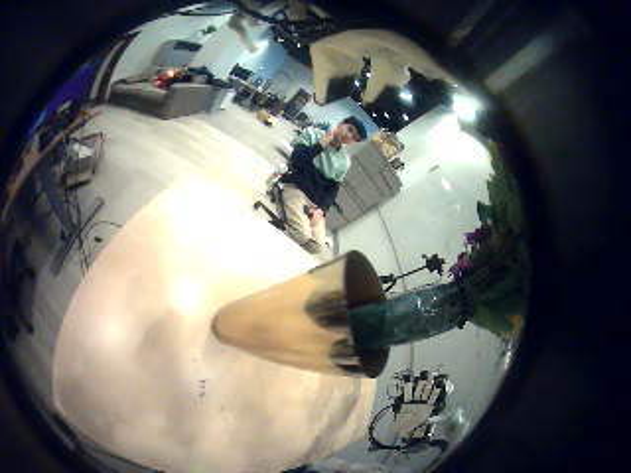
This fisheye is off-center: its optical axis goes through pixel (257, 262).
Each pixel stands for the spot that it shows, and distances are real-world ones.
distance the spot at (302, 332) to the spot at (172, 154):
180.6 cm
distance the spot at (338, 318) to the spot at (322, 140):
111.1 cm
distance the spot at (257, 184) to the spot at (204, 351):
183.4 cm
shallower of the spot at (154, 150) and the spot at (204, 351):
the spot at (204, 351)
the spot at (338, 318) distance from lens:
7.4 cm
the spot at (257, 184) range from camera:
168.3 cm
depth at the spot at (322, 140):
73.5 cm
viewer distance to the spot at (302, 332):
9.3 cm
